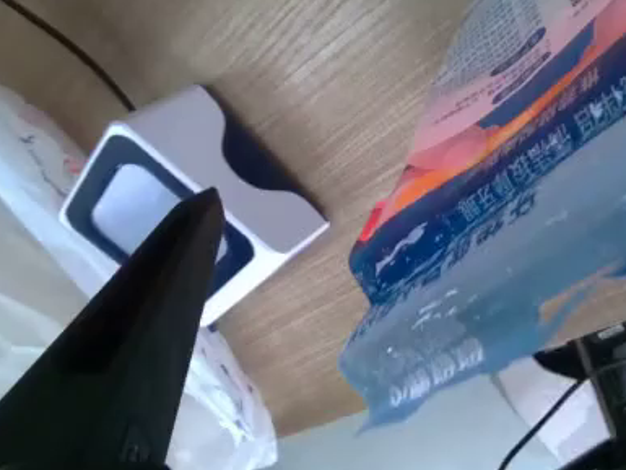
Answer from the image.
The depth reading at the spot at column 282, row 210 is 29.3 cm.
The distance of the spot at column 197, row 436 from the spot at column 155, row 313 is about 33.1 cm.
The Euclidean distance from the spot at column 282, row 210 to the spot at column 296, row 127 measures 4.5 cm.
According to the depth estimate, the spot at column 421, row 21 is 23.2 cm from the camera.
